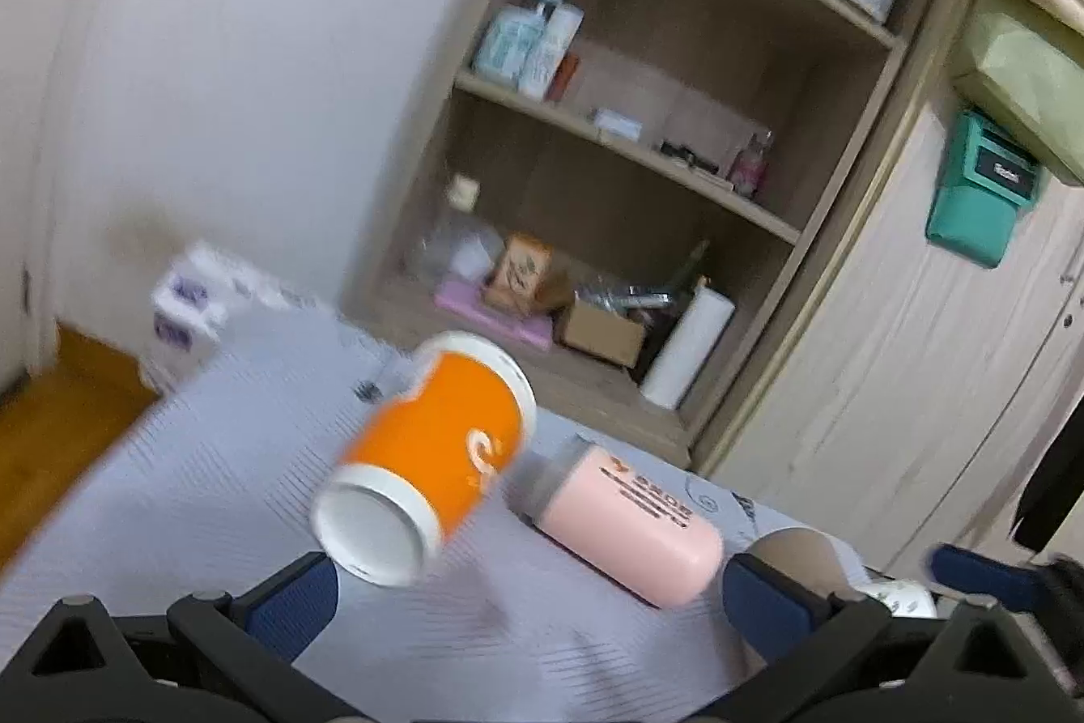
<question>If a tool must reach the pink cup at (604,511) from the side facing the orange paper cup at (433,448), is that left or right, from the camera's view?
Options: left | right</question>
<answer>left</answer>
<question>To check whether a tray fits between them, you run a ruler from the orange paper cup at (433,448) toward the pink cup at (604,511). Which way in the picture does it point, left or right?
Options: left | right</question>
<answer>right</answer>
